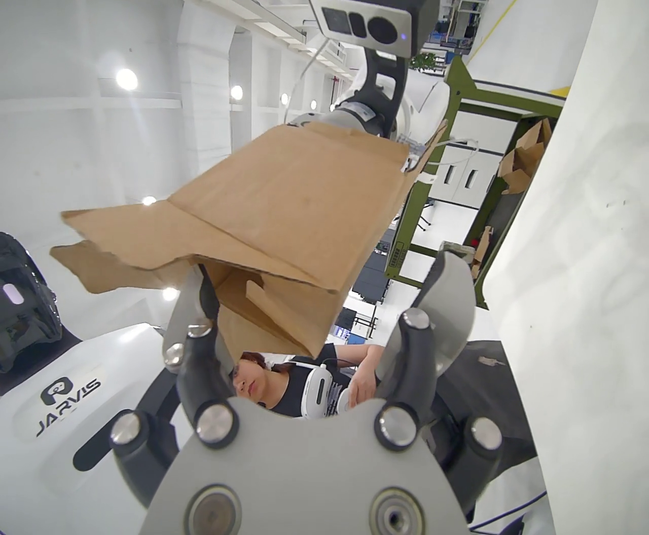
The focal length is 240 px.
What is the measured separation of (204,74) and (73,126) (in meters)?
1.810

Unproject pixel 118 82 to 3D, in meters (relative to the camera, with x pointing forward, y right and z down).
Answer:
(2.741, -2.439, -2.103)

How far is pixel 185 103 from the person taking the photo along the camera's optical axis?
339.3 centimetres

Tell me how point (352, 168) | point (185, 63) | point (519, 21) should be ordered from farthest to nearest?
1. point (185, 63)
2. point (519, 21)
3. point (352, 168)

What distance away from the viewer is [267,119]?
4.370m

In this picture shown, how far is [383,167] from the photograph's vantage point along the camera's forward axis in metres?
0.123

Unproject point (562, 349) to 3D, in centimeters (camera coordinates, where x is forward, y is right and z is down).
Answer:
(24.4, 26.8, 10.5)

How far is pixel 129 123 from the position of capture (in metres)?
2.994

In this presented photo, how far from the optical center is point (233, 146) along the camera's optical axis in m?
4.117

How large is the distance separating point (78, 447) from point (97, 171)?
151.69 inches

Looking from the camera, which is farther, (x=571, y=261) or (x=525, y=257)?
(x=525, y=257)

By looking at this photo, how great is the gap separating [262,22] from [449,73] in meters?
4.156

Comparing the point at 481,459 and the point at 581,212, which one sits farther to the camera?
the point at 581,212

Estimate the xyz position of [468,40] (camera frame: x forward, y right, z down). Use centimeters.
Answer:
(284.2, 190.5, -272.1)

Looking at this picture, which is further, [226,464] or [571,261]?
[571,261]

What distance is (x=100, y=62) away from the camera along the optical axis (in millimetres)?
2519

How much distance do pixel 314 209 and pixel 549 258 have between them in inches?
14.69

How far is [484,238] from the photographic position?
86.6cm

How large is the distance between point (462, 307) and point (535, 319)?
1.082 ft

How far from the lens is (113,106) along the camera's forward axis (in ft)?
9.145

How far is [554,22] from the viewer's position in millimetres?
1190

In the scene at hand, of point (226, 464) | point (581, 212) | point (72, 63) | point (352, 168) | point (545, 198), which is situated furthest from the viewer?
point (72, 63)

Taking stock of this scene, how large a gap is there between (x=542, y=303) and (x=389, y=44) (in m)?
0.354
